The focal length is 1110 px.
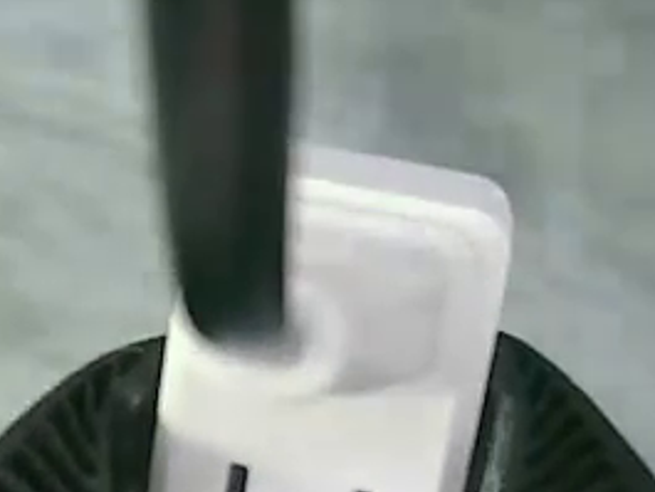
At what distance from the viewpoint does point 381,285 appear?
0.111 m

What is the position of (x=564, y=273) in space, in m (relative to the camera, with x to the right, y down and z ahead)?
(0.035, 0.004, 0.164)

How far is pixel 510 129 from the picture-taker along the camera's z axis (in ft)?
0.509

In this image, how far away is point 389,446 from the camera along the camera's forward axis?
115 millimetres

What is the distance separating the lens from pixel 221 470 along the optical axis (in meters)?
0.117

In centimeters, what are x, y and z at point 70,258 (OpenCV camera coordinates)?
(-3.9, 0.2, 17.0)

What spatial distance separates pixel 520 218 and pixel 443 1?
3.4cm

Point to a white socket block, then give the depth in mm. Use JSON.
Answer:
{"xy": [371, 253], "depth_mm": 111}

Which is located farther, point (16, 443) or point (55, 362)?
point (55, 362)

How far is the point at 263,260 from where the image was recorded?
0.112 metres

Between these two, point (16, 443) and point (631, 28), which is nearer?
point (16, 443)

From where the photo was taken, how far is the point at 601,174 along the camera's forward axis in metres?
0.157

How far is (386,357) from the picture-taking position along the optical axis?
0.113 m

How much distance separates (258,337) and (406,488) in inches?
0.86

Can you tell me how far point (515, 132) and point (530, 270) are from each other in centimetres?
2.2

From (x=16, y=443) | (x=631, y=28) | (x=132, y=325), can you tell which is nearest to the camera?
(x=16, y=443)

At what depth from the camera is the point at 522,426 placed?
112mm

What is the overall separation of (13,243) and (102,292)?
0.015 metres
